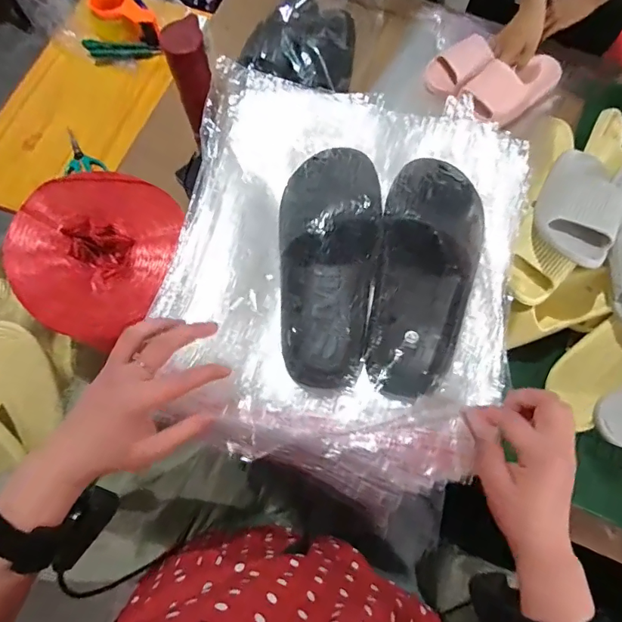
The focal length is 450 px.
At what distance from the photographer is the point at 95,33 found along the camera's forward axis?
39.68 inches

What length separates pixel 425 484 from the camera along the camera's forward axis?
444 millimetres

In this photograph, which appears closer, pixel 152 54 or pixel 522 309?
pixel 522 309

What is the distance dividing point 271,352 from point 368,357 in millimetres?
99

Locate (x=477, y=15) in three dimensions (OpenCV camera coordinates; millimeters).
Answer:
(401, -709, 1061)

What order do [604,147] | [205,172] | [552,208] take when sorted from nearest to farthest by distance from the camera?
[205,172]
[552,208]
[604,147]

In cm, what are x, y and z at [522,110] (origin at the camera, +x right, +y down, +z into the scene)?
(44.7, -42.1, 92.5)

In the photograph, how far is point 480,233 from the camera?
479 mm

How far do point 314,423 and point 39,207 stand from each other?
582mm

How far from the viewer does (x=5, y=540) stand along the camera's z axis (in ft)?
1.156

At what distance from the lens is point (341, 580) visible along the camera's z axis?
16.43 inches

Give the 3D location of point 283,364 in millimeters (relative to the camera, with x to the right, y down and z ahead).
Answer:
(-28, 55, 458)

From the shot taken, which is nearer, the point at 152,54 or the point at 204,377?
the point at 204,377

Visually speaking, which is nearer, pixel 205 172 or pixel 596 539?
pixel 205 172

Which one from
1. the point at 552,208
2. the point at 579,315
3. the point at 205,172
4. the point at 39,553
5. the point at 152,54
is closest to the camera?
the point at 39,553

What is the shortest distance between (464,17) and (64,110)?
92.1 cm

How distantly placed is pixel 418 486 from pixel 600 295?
0.492m

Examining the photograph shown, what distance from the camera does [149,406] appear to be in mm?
392

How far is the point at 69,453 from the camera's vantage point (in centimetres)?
37.5

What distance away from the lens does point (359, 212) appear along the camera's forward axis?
17.60 inches

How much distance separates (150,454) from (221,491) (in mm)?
647

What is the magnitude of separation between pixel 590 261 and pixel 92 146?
3.173ft

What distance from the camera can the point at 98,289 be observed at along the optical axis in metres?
0.697
